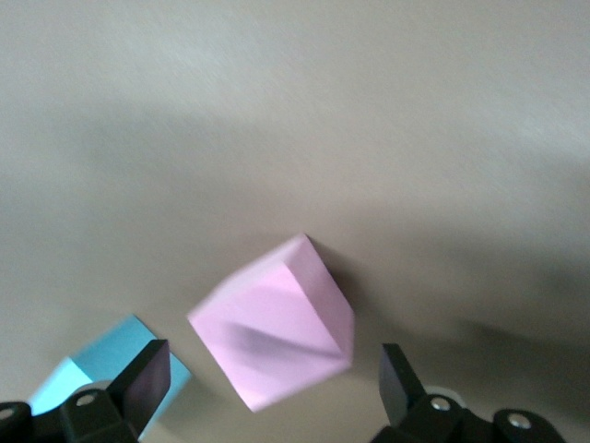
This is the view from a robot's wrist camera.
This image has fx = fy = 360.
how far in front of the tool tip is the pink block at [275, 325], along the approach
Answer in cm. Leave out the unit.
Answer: 1.0
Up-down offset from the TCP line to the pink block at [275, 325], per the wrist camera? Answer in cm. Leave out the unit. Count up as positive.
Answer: +1.3
